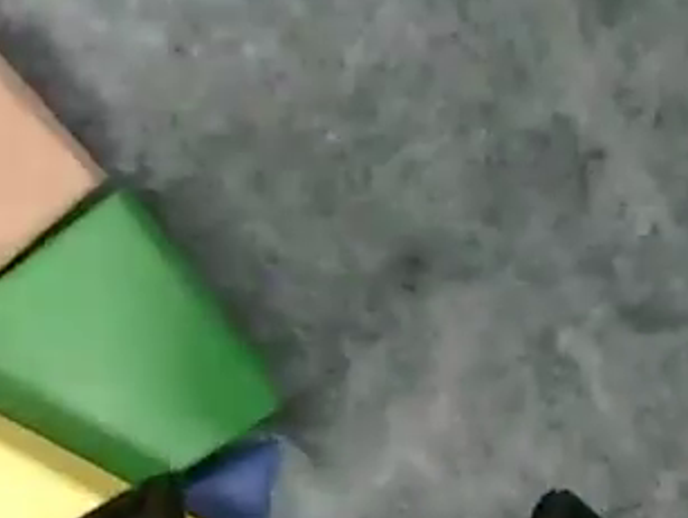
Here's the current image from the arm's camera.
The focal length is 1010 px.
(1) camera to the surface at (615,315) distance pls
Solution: 15.2 centimetres
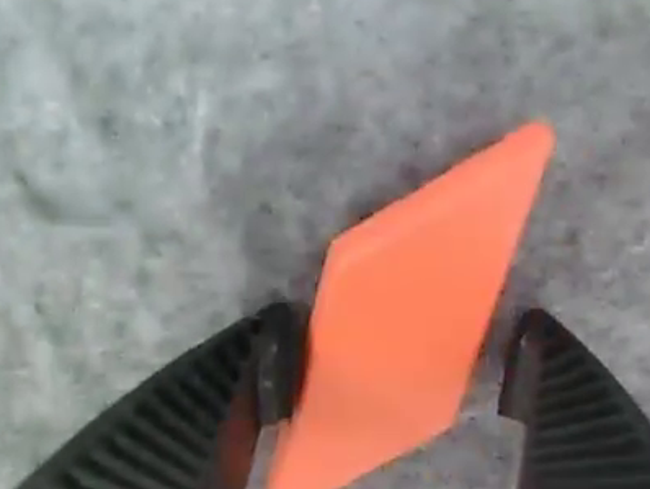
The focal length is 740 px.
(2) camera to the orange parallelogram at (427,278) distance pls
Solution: 11.8 centimetres
